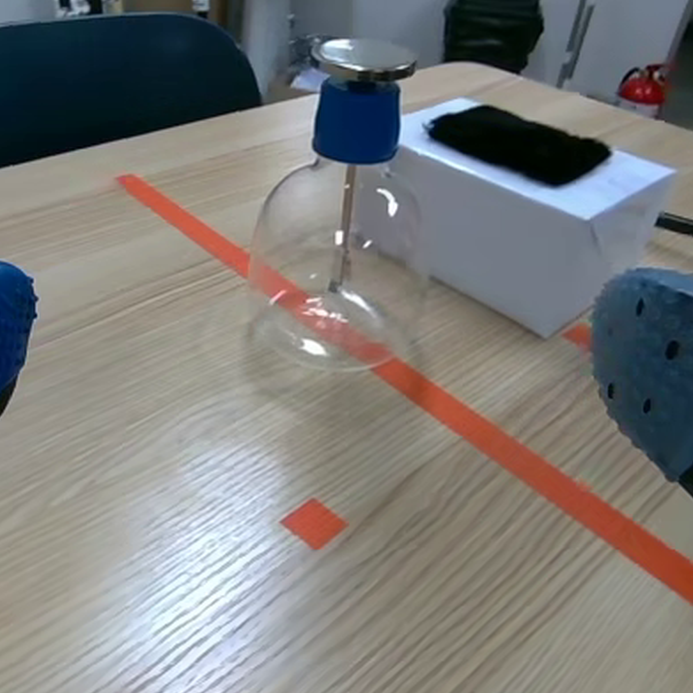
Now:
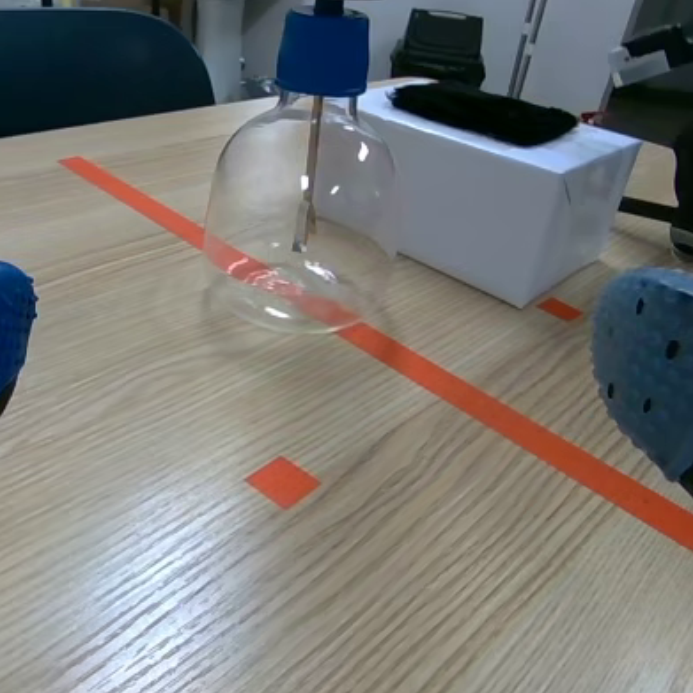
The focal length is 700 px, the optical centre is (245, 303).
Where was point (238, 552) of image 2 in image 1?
[274, 590]
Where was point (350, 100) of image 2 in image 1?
[381, 164]
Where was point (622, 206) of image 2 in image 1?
[660, 222]
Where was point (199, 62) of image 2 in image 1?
[244, 63]
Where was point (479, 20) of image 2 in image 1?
out of view
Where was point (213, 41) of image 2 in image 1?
[261, 1]
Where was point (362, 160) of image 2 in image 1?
[392, 216]
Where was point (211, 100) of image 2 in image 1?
[257, 99]
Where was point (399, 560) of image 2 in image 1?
[413, 601]
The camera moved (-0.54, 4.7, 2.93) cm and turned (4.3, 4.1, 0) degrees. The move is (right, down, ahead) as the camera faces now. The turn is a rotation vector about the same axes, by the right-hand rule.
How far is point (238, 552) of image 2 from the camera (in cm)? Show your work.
In image 1: (274, 590)
Lens distortion: small
With the camera's turn undone = (274, 590) rotated by (-4.3, -4.1, 0) degrees = (224, 653)
Parallax in y = 653 - 552 = 101 px
Pixels from centre = 653 - 303 = 350 px
Depth = (focal length * move down - pixels from centre * move ahead) / parallax = (700 * 4.7 - 350 * 2.93) / 101 = (3290 - 1025.5) / 101 = 2264.5 / 101 = 22.4 cm
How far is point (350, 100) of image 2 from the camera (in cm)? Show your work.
In image 1: (381, 164)
Lens distortion: small
With the camera's turn undone = (381, 164) rotated by (-4.3, -4.1, 0) degrees = (328, 219)
Parallax in y = 219 - 100 = 119 px
Pixels from centre = 219 - 303 = -84 px
Depth = (focal length * move down - pixels from centre * move ahead) / parallax = (700 * 4.7 - (-84) * 2.93) / 119 = (3290 - (-246.12)) / 119 = 3536.12 / 119 = 29.7 cm
